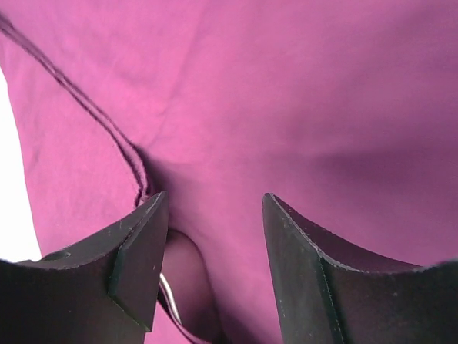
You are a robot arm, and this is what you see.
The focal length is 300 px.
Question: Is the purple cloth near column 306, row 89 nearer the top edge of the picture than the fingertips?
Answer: yes

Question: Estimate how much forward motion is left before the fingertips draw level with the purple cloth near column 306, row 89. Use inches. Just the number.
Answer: 1.8

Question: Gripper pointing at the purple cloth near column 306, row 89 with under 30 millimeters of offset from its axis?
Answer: no

